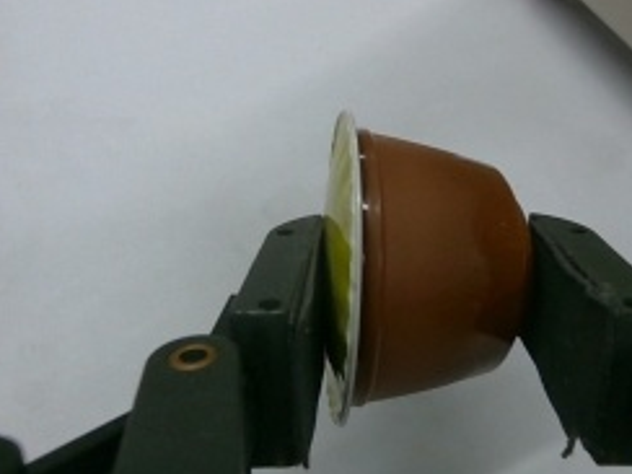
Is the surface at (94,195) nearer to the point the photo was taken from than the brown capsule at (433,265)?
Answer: nope
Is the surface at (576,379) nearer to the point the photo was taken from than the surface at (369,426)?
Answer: yep
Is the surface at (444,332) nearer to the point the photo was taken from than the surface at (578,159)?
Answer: yep
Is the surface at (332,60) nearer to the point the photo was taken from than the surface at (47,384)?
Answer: nope
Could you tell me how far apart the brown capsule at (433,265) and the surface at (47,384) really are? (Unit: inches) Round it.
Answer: 5
